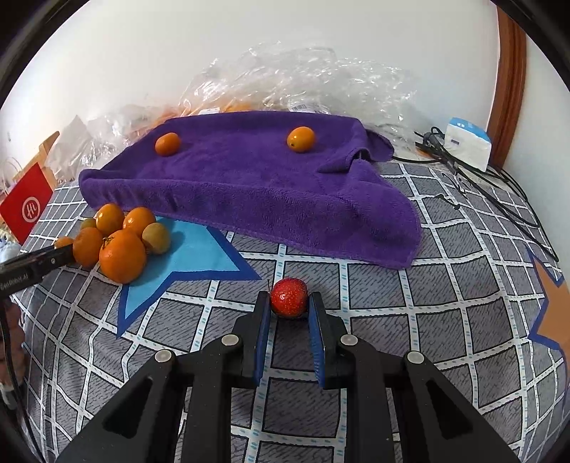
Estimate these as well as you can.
Pixel <413, 268> or pixel <152, 133>: which one is farther away from the camera?

Pixel <152, 133>

Find the depth of pixel <179, 279>. Give it in centimeters.

About 14.3cm

pixel <352, 271> further than 6cm from cam

Yes

